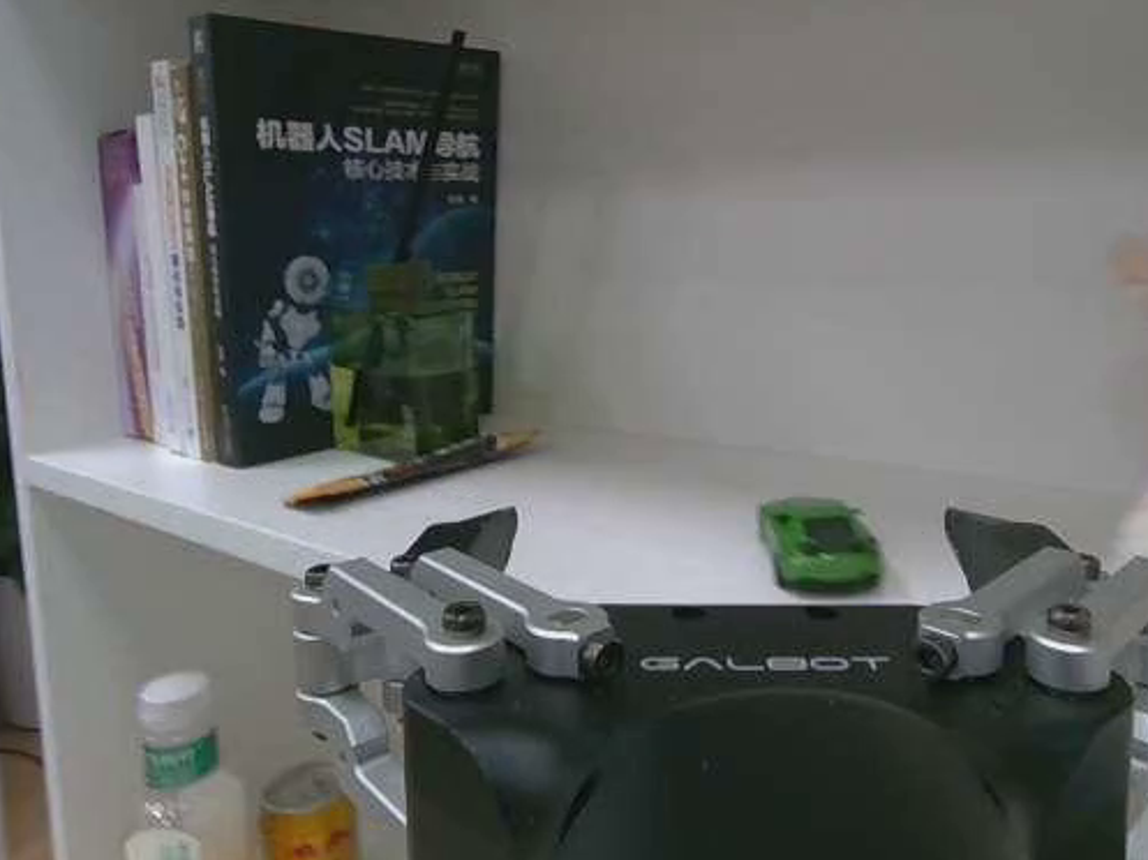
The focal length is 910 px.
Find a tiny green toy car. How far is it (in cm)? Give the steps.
Location: (821, 542)
Opposite edges: (765, 545), (876, 545)
Size in pixels = 876 - 765 = 111 px
Physical size ≈ 4.1 cm
Distance from the camera = focal length * physical size / size in pixels = 910 * 4.1 / 111 = 33.6 cm
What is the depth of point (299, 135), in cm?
52.7
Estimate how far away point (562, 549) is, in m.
0.377
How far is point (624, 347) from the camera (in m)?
0.581
